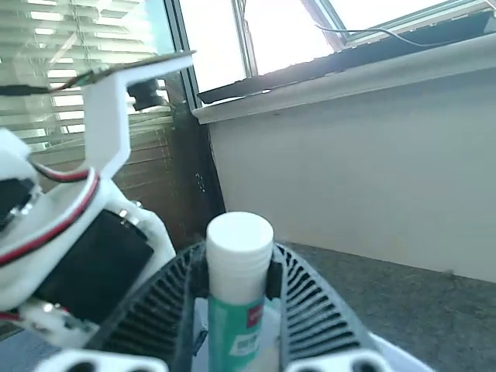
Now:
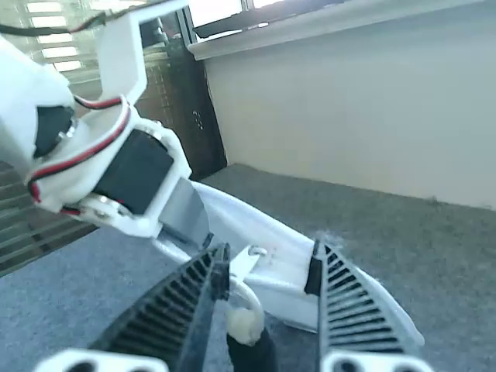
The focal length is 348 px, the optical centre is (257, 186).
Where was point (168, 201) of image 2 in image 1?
hidden
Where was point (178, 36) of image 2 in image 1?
[183, 101]
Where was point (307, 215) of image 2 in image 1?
hidden
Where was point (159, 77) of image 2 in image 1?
[163, 139]
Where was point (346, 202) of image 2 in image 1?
[355, 274]
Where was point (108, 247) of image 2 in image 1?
hidden
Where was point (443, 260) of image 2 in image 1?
[469, 348]
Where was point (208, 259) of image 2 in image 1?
on the gripper
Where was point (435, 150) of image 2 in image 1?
[449, 219]
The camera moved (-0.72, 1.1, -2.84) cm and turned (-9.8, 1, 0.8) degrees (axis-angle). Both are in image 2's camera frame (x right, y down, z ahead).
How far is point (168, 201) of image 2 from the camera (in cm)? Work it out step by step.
Match in image 1: hidden, so can't triangulate
Depth ≈ 15.3 cm
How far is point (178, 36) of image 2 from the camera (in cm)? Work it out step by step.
Match in image 1: (183, 101)
Lens distortion: small
Corrected for the turn = (183, 101) rotated by (9.8, -1, -0.8) degrees = (170, 35)
Parallax in x = 170 - 178 = -8 px, too small to triangulate
Depth ≈ 73.5 cm
